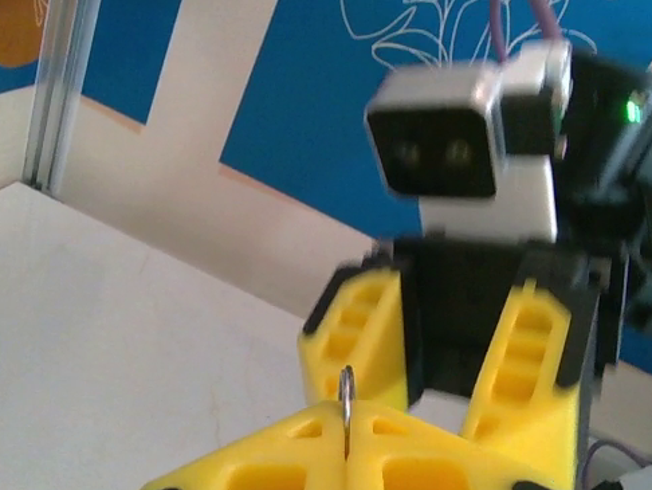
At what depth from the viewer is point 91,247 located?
26.51 inches

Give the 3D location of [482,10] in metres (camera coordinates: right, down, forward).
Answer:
(0.177, -0.266, 0.583)

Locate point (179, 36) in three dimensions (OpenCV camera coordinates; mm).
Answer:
(-185, -262, 661)

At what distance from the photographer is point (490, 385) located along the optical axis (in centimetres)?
13.9

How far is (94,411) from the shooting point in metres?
0.49

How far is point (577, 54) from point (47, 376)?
0.51 metres

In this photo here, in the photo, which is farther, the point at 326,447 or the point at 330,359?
the point at 330,359

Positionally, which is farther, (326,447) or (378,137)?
(378,137)

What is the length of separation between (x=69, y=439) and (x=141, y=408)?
0.07 m

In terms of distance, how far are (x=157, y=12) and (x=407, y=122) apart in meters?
0.59

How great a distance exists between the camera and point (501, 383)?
0.465 ft

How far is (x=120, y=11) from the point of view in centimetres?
66.0

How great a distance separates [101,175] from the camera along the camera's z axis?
0.77 m

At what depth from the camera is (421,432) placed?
0.08 meters

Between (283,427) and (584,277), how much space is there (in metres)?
0.12

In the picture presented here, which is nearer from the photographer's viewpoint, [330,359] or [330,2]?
[330,359]

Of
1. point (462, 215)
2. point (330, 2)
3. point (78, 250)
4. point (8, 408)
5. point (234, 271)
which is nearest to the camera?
point (462, 215)

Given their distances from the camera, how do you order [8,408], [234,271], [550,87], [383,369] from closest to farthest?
[550,87] < [383,369] < [8,408] < [234,271]

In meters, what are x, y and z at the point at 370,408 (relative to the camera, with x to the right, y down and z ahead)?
(0.007, 0.027, 0.087)

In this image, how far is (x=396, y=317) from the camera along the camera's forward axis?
0.602ft

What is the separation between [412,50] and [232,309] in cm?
39.0

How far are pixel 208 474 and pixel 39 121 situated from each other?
0.77m

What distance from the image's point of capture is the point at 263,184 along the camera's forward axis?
28.60 inches
